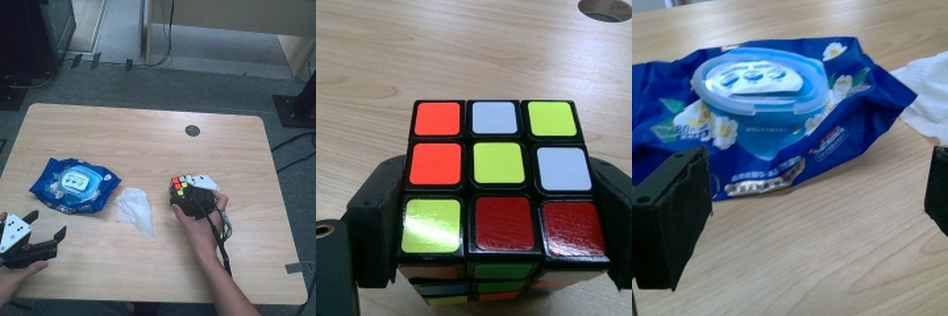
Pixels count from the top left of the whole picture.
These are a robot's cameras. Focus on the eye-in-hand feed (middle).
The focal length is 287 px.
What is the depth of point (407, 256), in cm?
6.8
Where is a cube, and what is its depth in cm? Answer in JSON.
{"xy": [500, 175], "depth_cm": 8.1}
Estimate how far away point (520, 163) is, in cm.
8.4
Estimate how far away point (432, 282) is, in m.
0.08
